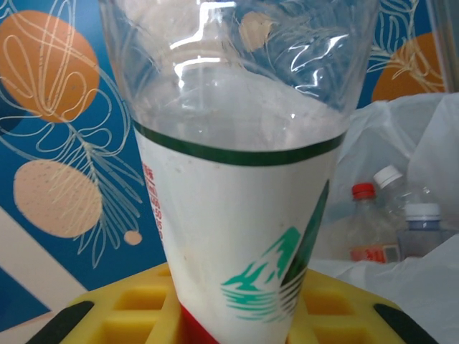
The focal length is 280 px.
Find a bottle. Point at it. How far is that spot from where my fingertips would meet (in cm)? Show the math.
Where the fingertips would meet: pixel (232, 272), depth ≈ 9.4 cm
Bottle: pixel (371, 239), depth ≈ 37.3 cm
Forward = object depth − fingertip depth = 37.3 − 9.4 = 27.9 cm
Right of the fingertips ≈ 19.0 cm
Down from the fingertips ≈ 5.7 cm
Straight-line distance = √(forward² + right² + down²) = √(27.9² + 19.0² + 5.7²) = 34.2 cm
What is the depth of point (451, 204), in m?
0.33
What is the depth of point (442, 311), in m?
0.16
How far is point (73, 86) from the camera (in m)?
0.44
